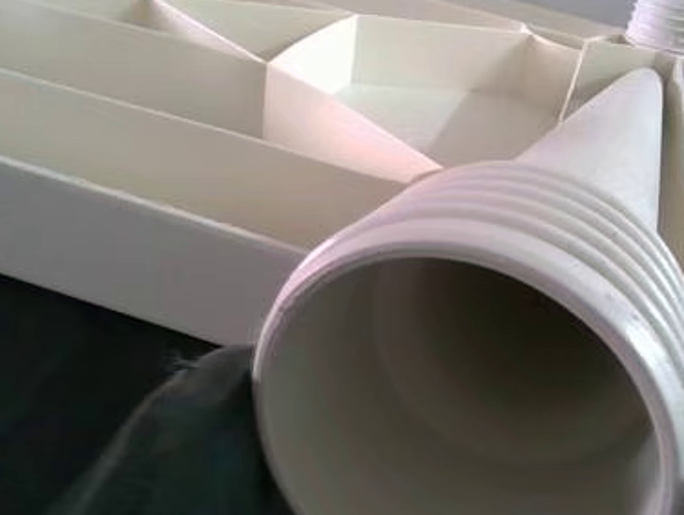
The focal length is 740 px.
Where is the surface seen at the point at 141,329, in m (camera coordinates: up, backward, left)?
(-0.017, -0.178, 0.047)

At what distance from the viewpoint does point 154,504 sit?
6.3 cm

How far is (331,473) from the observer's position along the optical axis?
0.284 feet

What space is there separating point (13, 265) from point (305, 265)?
5.06 inches

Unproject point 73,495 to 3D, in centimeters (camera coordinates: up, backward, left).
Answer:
(-2.0, -6.3, 2.2)

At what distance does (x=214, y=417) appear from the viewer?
0.07 meters

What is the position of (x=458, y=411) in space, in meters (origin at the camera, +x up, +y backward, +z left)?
(-0.023, -0.107, -0.017)

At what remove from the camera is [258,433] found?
0.263 ft

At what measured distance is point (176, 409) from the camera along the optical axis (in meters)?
0.07

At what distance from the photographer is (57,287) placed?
181 mm

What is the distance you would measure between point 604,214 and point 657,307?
0.01 meters

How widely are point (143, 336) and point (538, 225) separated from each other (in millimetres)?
126

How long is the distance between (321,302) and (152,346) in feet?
0.32

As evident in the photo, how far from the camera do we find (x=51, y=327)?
0.18 meters

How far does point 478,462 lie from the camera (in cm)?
9.9

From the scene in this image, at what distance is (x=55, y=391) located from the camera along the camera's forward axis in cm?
16.1

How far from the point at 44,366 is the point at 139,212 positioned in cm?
4.2
